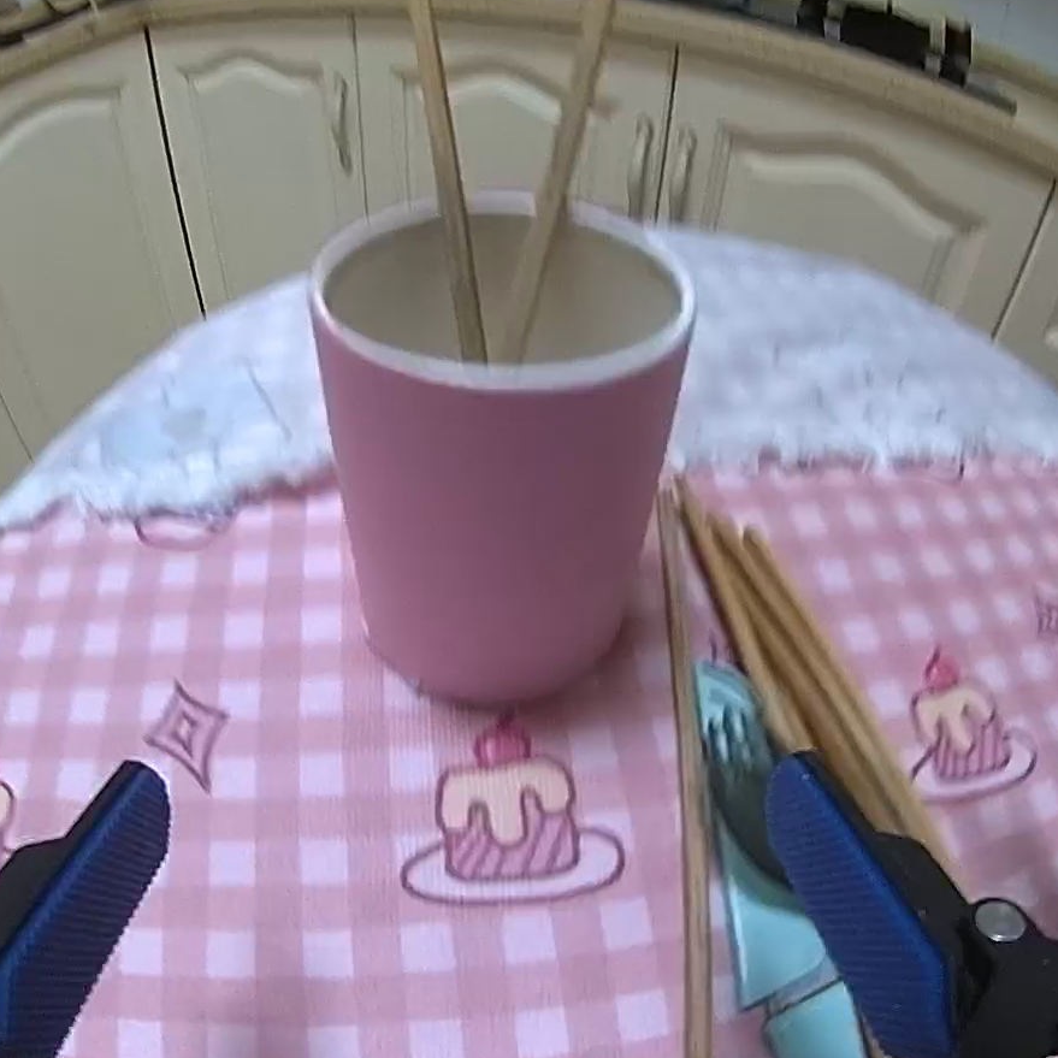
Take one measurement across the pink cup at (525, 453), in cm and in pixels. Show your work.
True span ≈ 7.0 cm
Edges: (335, 451), (663, 456)
Apparent span = √((663 − 335)² + (456 − 451)²) = 328 px
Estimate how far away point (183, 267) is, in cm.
119.5
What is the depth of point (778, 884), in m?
0.16
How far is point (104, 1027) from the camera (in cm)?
14.0
